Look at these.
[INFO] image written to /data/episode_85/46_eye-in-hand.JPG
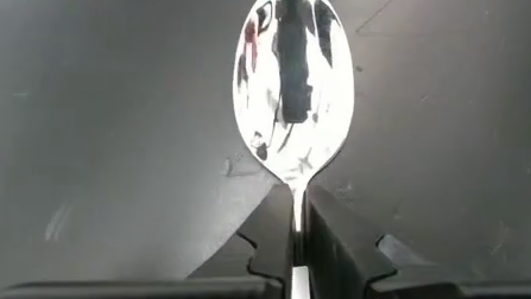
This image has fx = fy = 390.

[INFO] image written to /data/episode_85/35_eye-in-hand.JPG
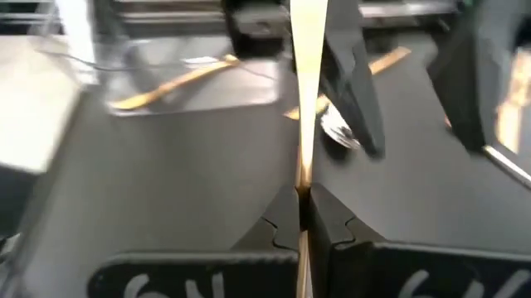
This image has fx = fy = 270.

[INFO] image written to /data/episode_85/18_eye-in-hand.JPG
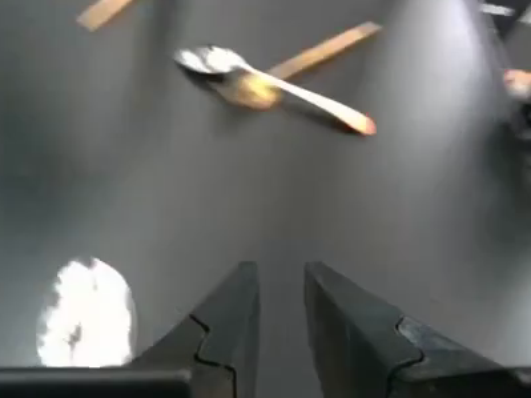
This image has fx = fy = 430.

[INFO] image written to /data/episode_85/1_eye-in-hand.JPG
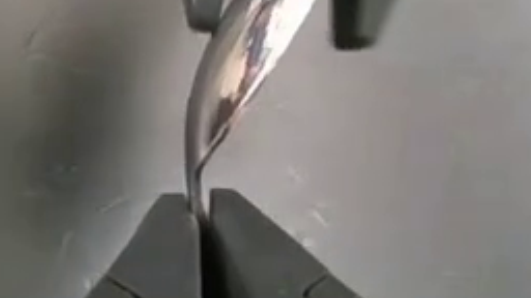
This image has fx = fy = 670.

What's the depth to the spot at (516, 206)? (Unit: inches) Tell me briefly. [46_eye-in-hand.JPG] Estimated at 3.9 inches.
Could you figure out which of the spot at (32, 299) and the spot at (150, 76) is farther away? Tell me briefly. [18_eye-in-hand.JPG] The spot at (150, 76).
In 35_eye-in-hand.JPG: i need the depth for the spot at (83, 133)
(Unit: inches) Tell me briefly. I'd estimate 12.5 inches.
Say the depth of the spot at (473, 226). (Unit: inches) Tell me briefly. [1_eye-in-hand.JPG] That's 10.5 inches.
